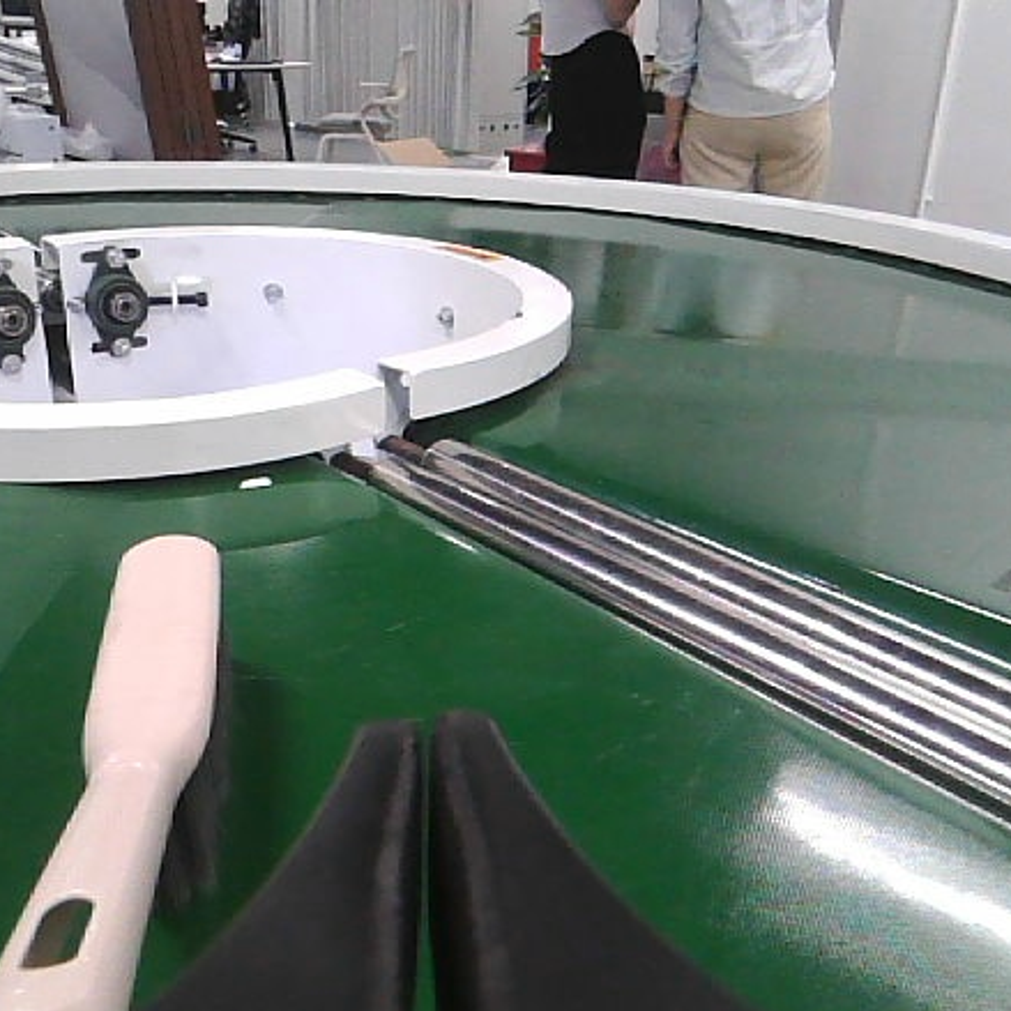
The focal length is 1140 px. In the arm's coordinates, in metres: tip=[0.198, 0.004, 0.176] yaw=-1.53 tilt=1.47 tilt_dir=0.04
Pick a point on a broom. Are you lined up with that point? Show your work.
Broom: at (127, 781)
Going straight down, the gripper lands: below the image
Error right in the image: about -0.070 m
Error up in the image: about 0.132 m
Image right, in the arm's axes = (cos(yaw), sin(yaw)) = (cos(-1.53), sin(-1.53)) = (0.041, -0.999)
Image up, in the arm's axes = (-sin(yaw), cos(yaw)) = (0.999, 0.041)
Move = error right * image right + error up * image up = -0.070 * (0.041, -0.999) + 0.132 * (0.999, 0.041) = (0.129, 0.075) m
New position = tip + move = (0.198, 0.004) + (0.129, 0.075) = (0.327, 0.079) m
Length of the move = sqrt(0.129^2 + 0.075^2) = 0.149 m
Lined up (within 0.02 m)? 0.149 >= 0.02, so no
